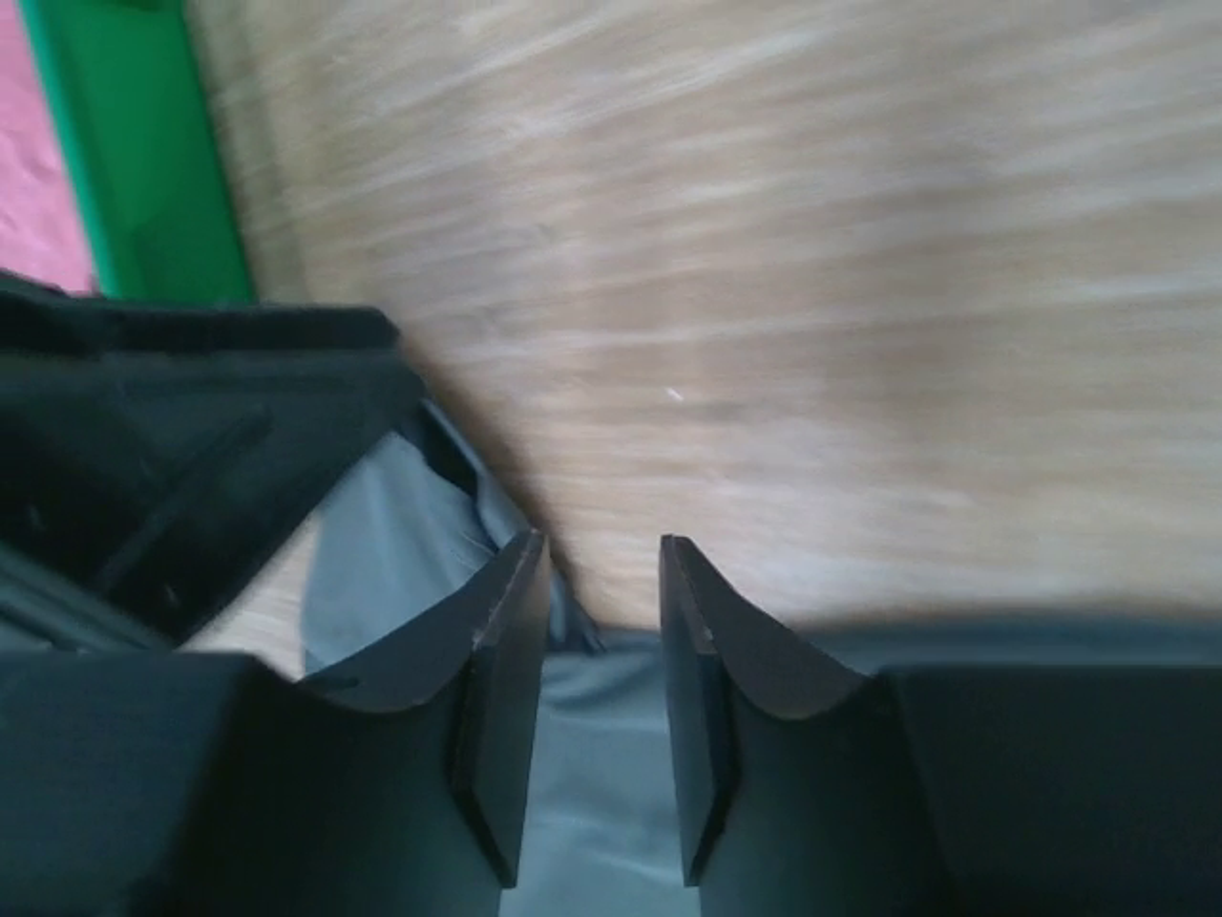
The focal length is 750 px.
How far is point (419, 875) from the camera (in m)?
0.065
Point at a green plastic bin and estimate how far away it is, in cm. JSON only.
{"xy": [117, 62], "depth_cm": 27.7}
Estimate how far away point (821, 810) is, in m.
0.046
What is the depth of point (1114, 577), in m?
0.152
